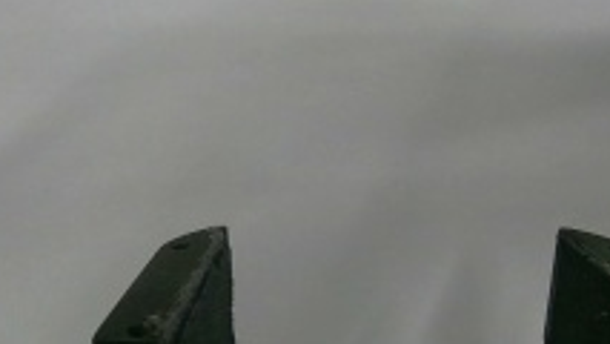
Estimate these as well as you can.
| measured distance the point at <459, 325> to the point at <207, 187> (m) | 0.079 |
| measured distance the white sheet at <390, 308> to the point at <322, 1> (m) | 0.131 |
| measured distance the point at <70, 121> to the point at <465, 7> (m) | 0.145 |
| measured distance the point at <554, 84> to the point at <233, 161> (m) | 0.108 |
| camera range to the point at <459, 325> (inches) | 5.8 |
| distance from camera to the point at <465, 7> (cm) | 23.5 |
